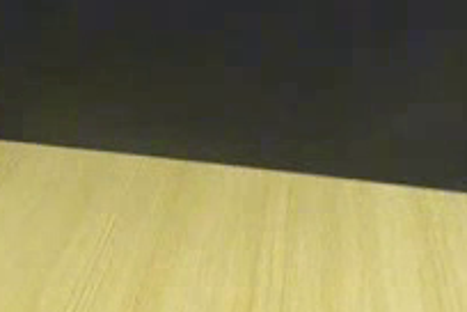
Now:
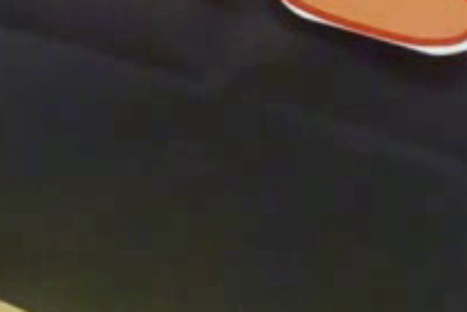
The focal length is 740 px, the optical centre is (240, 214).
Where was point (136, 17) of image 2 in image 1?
out of view
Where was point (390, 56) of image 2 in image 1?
out of view
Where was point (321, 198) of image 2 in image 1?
out of view
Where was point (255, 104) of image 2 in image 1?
out of view
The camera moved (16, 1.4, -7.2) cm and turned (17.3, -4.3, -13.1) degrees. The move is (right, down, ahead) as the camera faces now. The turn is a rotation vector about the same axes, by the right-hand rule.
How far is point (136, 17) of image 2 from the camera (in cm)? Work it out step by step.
Match in image 1: out of view, so can't triangulate
Estimated depth ≈ 57.3 cm
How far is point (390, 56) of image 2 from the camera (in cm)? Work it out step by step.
Match in image 1: out of view, so can't triangulate
Estimated depth ≈ 52.2 cm
